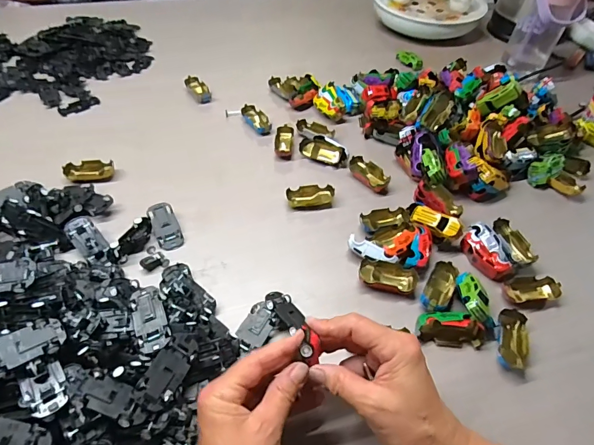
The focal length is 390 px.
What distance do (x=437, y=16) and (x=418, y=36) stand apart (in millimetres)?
58

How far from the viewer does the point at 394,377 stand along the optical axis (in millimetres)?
284

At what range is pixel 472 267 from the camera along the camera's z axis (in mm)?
474

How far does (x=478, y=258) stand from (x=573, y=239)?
267 mm

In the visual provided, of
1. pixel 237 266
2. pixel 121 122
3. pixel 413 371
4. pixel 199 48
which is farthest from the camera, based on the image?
pixel 199 48

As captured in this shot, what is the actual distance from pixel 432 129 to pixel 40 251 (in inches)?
21.28

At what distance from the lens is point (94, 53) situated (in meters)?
0.740

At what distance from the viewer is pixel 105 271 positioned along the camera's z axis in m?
0.437

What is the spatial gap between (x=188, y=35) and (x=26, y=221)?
569 millimetres

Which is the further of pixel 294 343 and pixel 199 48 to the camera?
pixel 199 48

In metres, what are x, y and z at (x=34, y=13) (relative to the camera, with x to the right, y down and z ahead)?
(-0.728, -0.580, 1.087)

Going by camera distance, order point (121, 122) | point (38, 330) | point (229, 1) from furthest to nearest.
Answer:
point (229, 1), point (121, 122), point (38, 330)

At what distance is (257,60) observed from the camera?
786mm

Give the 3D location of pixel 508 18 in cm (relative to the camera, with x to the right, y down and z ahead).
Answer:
(47.2, -45.5, 85.9)

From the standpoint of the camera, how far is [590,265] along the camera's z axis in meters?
0.616

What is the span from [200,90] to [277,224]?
328 mm

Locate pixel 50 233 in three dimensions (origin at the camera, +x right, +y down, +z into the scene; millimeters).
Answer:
(-289, 13, 459)

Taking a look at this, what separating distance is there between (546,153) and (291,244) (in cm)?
42.9

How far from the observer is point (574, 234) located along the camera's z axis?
1.983 ft

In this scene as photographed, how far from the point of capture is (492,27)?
2.942ft

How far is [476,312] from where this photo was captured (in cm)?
39.1

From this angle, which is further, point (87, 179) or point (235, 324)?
point (87, 179)

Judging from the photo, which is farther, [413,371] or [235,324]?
[235,324]
